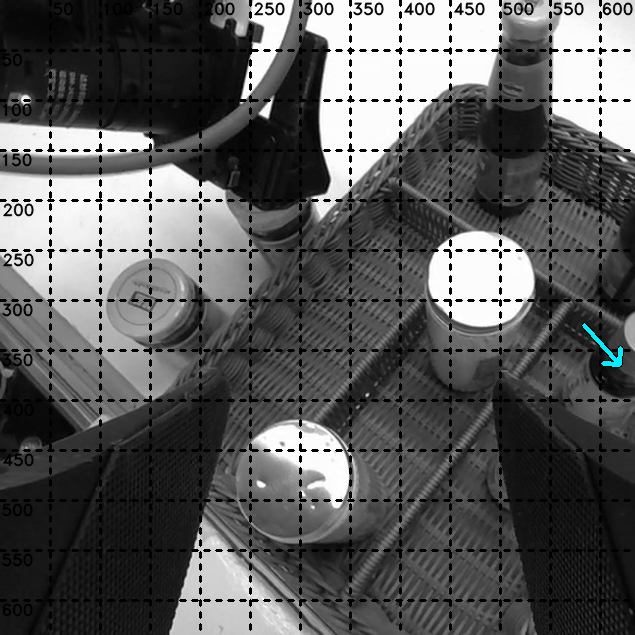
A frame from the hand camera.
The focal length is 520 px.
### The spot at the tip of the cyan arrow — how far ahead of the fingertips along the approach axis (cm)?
Close to 7.4 cm.

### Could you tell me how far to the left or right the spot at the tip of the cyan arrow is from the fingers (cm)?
13.1 cm right to line up with the spot at the tip of the cyan arrow.

